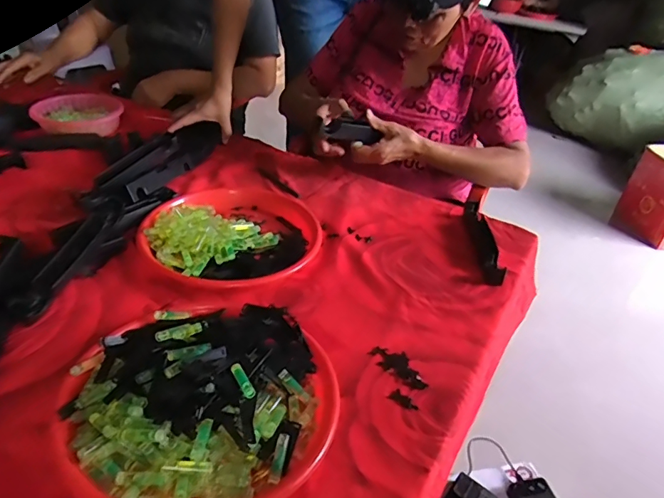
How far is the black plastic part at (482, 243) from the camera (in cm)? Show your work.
Edge pixels: (467, 201), (498, 285)
Actual size ≈ 14.4 cm
Size in the image = √((498 − 467)² + (285 − 201)²) = 90 px
Focal length ≈ 470 px
Depth = focal length × actual size / size in the image = 470 × 14.4 / 90 = 75.2 cm
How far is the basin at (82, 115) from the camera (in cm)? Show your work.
Edge pixels: (28, 110), (120, 116)
Actual size ≈ 19.7 cm
Size in the image = √((120 − 28)² + (116 − 110)²) = 92 px
Depth = focal length × actual size / size in the image = 470 × 19.7 / 92 = 100.6 cm
